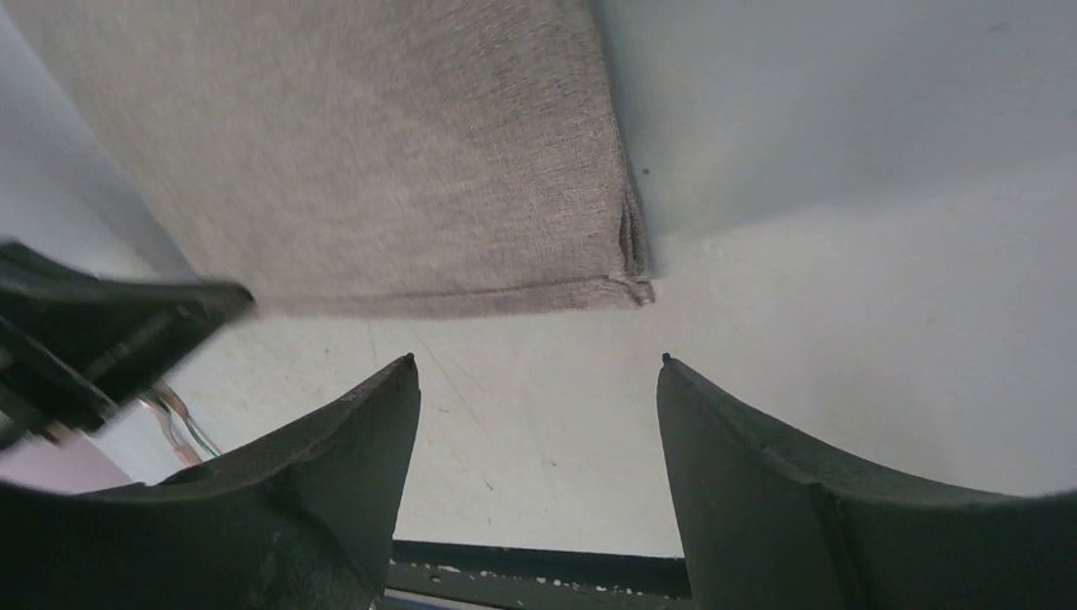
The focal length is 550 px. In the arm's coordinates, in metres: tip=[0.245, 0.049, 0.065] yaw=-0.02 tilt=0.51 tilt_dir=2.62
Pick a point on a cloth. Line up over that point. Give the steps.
Cloth: pixel (365, 145)
Going straight down, the gripper lands at: (608, 267)
Offset right in the image: about -0.099 m
Offset up in the image: about 0.027 m
Image right, in the arm's axes = (cos(yaw), sin(yaw)) = (cos(-0.02), sin(-0.02)) = (1.000, -0.020)
Image up, in the arm's axes = (-sin(yaw), cos(yaw)) = (0.020, 1.000)
Move = offset right * image right + offset up * image up = -0.099 * (1.000, -0.020) + 0.027 * (0.020, 1.000) = (-0.098, 0.029) m
New position = tip + move = (0.245, 0.049) + (-0.098, 0.029) = (0.147, 0.078) m
Distance to move = sqrt((-0.098)^2 + 0.029^2) = 0.102 m
Lined up already (within 0.02 m)? 0.102 >= 0.02, so no
